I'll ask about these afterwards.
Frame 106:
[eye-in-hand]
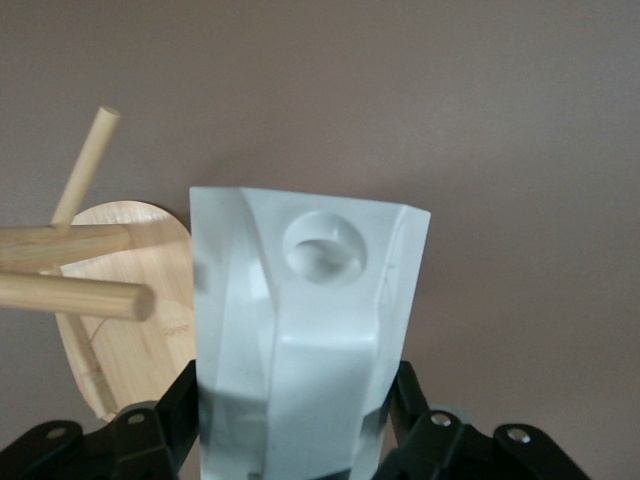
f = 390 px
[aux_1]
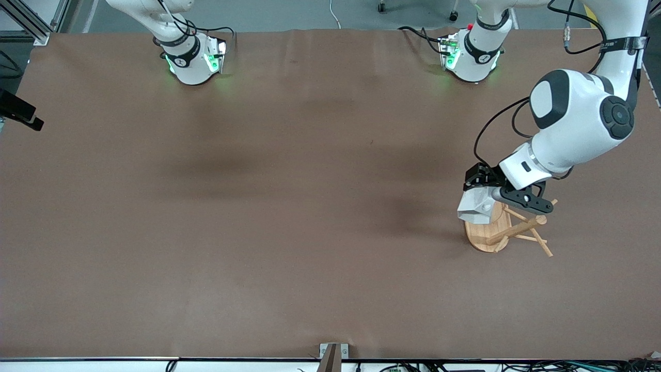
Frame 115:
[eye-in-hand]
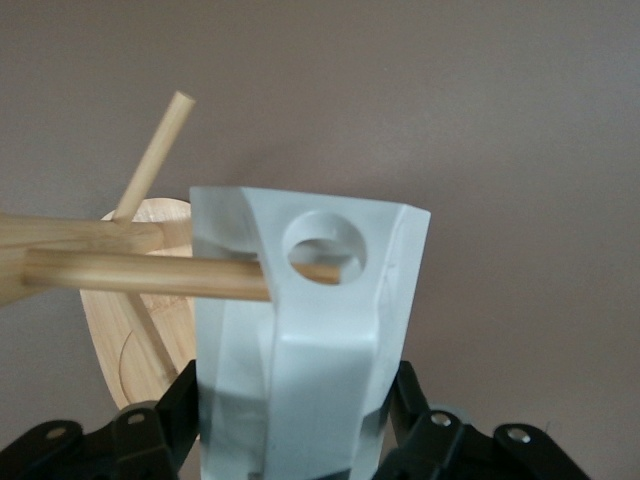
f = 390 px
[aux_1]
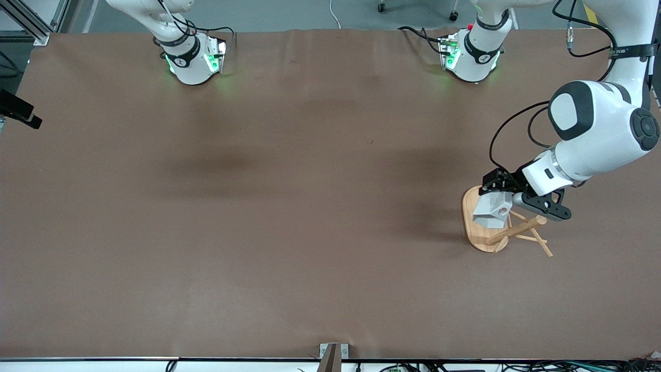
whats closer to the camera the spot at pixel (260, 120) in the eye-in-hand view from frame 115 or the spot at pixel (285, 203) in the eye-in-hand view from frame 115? the spot at pixel (285, 203) in the eye-in-hand view from frame 115
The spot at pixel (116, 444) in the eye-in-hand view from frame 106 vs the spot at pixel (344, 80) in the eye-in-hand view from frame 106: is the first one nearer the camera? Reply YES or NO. YES
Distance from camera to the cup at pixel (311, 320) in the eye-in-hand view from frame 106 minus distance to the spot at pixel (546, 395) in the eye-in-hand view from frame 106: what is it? about -0.372 m
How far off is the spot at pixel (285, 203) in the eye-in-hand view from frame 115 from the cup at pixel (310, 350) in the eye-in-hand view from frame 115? about 0.040 m
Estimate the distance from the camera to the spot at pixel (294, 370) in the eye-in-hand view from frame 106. about 0.099 m
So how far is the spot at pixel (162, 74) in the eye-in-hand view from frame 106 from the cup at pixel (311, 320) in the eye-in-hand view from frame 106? about 0.346 m
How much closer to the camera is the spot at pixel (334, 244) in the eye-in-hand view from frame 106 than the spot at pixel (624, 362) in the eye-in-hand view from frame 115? 0.384 m
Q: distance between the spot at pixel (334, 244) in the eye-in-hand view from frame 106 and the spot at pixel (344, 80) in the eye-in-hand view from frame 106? about 0.330 m
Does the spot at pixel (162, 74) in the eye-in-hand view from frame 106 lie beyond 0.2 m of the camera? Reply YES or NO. YES
